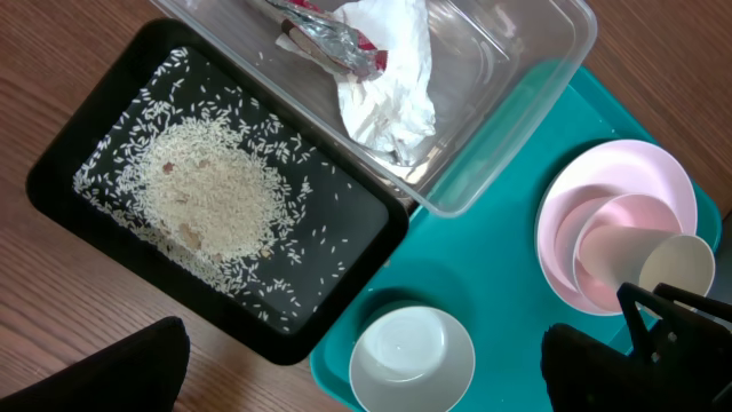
Q: Lining up with the shallow black rectangular tray at [166, 34] — what's the left/right and up/down move for the gripper (m)?
A: 0.172m to the left, 0.066m up.
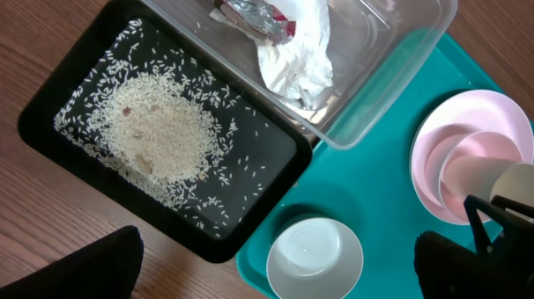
Q: Lining up with the matte black tray at [125, 9] — what's the left/right and up/down move for the gripper (m)?
A: 0.173m to the left, 0.066m up.
